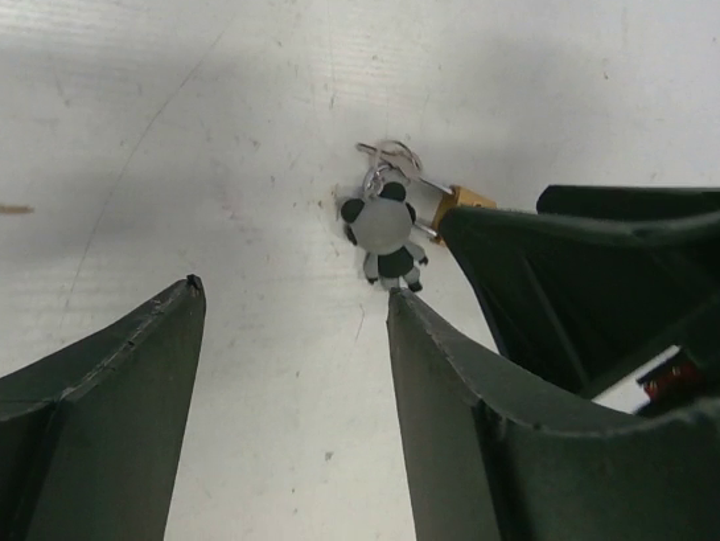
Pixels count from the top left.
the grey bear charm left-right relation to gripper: right
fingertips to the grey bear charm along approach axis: 3 inches
